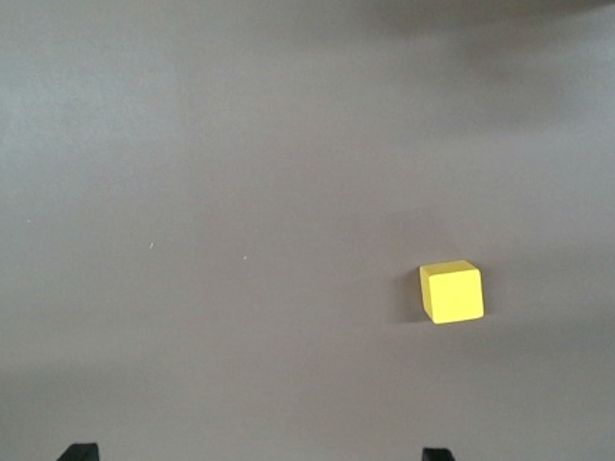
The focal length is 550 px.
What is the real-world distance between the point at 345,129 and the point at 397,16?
117 millimetres

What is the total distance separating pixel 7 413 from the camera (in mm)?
597

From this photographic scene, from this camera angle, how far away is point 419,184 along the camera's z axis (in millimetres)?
560

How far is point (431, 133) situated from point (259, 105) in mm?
174

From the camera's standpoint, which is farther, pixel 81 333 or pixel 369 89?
pixel 81 333

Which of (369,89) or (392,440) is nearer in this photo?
(369,89)

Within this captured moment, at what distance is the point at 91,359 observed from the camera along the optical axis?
1.929ft

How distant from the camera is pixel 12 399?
23.43 inches

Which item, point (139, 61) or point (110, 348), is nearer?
point (139, 61)

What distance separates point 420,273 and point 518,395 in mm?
178

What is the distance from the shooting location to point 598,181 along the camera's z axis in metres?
0.558

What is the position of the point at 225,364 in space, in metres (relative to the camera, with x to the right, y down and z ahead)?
(-0.089, 0.146, 0.587)

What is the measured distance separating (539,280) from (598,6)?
27.2cm

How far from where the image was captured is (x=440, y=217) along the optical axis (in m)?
0.564

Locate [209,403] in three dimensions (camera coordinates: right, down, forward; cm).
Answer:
(-10.8, 19.2, 59.4)

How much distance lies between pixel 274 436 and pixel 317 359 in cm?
10.2

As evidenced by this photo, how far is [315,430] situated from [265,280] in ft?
0.589

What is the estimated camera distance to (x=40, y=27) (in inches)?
21.31

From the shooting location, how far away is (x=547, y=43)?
0.540 metres

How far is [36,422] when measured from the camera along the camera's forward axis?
1.964ft

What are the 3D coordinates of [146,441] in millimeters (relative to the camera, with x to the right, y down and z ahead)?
(-182, 239, 601)
